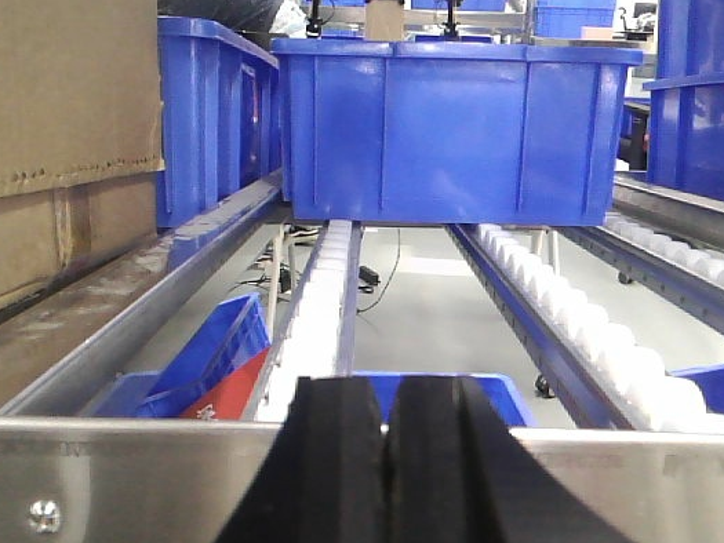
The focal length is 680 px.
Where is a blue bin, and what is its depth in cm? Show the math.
Position in the image: (425, 134)
Endpoints: (282, 129), (619, 137)
Size in pixels = √((619 - 282)² + (137 - 129)²) = 337 px
True size ≈ 33.2 cm
Distance = focal length × true size / size in pixels = 680 × 33.2 / 337 = 67.0 cm
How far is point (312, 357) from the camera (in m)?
0.307
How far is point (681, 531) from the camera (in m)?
0.191
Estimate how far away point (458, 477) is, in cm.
8.8
